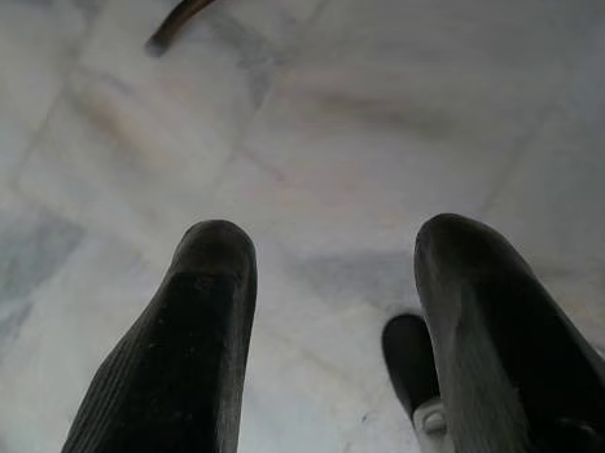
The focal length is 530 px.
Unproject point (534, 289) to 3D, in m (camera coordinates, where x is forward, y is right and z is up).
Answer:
(0.074, 0.033, -0.009)

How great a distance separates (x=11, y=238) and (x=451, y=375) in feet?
2.63

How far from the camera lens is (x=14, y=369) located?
28.58 inches

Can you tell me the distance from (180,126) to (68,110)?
0.627 feet

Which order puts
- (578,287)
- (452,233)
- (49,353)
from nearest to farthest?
(452,233) < (578,287) < (49,353)

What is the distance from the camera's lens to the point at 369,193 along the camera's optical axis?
0.67m

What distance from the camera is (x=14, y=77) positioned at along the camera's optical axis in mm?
808

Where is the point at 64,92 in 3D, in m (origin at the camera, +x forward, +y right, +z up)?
(0.780, -0.359, 0.202)

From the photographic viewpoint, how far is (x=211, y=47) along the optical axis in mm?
727

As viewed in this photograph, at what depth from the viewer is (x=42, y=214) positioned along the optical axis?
743 millimetres

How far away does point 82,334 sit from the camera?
71.1cm

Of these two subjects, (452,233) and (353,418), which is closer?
(452,233)

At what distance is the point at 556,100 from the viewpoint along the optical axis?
65.0cm

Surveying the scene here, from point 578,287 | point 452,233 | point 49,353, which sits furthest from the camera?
point 49,353

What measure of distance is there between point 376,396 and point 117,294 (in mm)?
366

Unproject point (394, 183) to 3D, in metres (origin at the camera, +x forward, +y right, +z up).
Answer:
(0.663, 0.116, 0.055)

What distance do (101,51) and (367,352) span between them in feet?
1.91

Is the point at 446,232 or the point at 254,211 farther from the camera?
the point at 254,211

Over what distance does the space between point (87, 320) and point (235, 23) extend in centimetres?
45.7

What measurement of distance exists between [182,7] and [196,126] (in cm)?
15.2

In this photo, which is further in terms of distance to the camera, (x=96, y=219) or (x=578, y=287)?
(x=96, y=219)

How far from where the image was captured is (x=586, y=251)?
0.62 metres

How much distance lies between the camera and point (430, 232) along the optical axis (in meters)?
0.10
